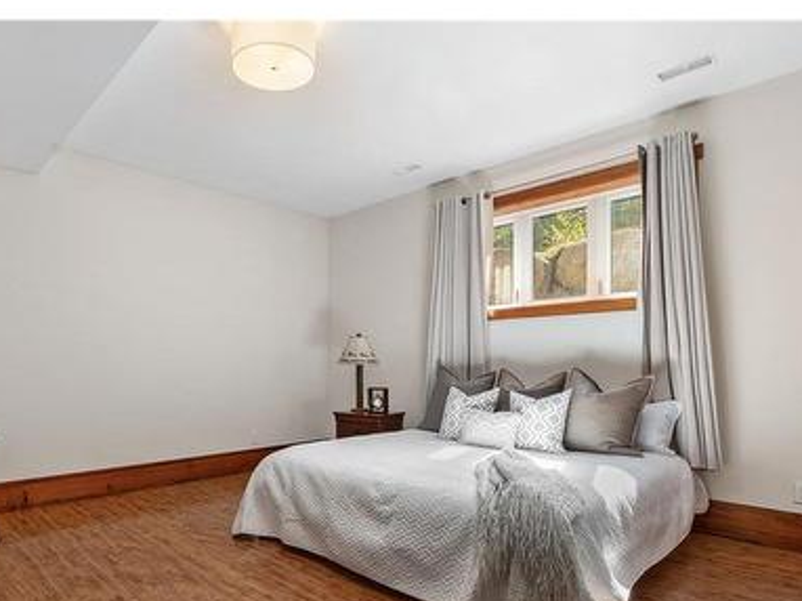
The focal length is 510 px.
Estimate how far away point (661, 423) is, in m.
2.781
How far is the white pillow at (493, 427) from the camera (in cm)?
292.4
